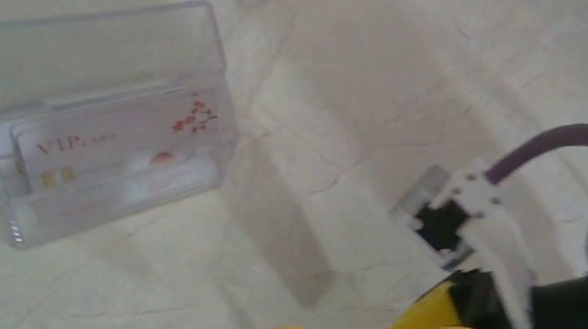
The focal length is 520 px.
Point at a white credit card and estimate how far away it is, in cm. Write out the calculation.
Pixel: (82, 146)
Edges: (19, 159), (218, 119)
Size in pixels = sqrt((218 - 19)^2 + (159 - 119)^2) = 203 px
Real size ≈ 8.7 cm
Depth = focal length * real size / size in pixels = 520 * 8.7 / 203 = 22.3 cm
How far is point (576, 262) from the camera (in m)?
0.461
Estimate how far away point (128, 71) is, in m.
0.277
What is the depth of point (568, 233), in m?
0.461
